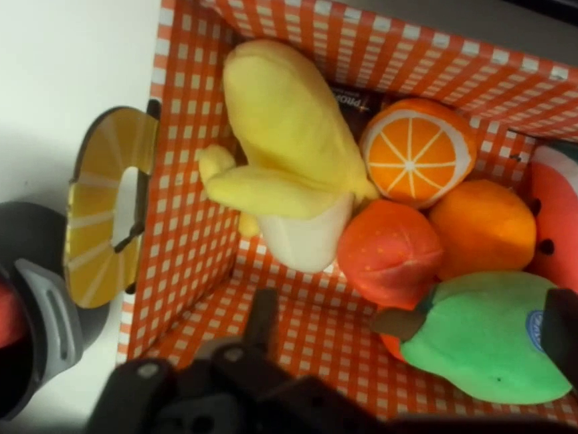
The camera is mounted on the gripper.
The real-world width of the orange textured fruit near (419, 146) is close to 0.050 meters.
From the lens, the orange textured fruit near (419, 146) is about 0.227 meters away.
